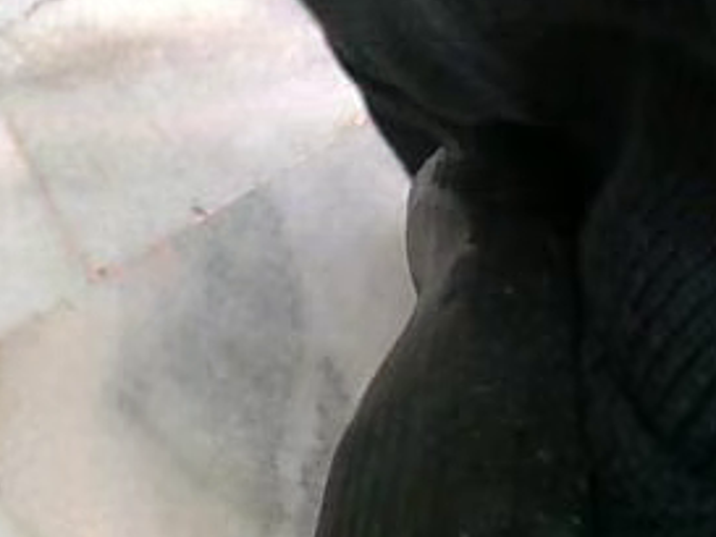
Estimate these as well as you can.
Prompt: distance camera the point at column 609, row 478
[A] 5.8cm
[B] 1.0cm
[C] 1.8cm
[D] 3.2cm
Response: A

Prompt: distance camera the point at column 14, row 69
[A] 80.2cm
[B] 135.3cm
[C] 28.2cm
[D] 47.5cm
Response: A

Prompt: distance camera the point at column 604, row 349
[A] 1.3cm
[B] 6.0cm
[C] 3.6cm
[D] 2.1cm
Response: B

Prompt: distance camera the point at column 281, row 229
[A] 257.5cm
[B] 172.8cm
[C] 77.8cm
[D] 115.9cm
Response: C

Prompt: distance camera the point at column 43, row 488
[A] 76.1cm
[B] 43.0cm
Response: A

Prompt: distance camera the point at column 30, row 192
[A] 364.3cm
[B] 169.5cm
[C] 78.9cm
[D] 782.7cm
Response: C

